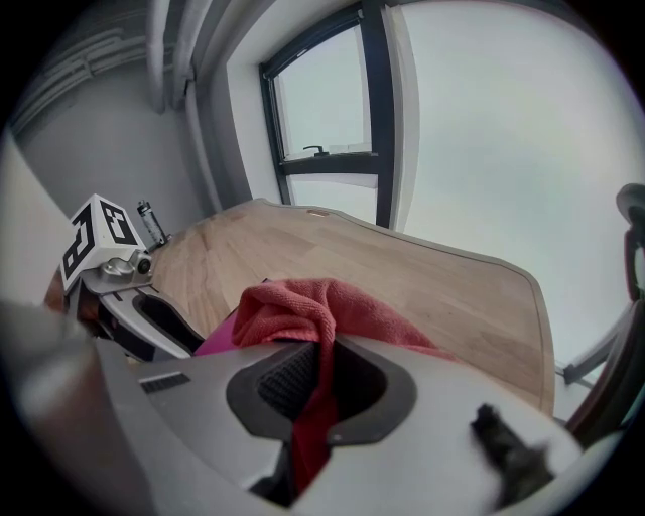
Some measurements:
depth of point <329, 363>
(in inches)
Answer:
3.5 inches.
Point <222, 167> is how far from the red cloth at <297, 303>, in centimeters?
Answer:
187.4 centimeters.
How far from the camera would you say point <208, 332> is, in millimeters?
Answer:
195 millimeters.
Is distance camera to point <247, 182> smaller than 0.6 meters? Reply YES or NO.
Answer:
NO.
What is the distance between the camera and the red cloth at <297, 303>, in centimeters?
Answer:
10.0 centimeters.
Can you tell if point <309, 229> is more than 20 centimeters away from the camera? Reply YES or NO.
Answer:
YES.
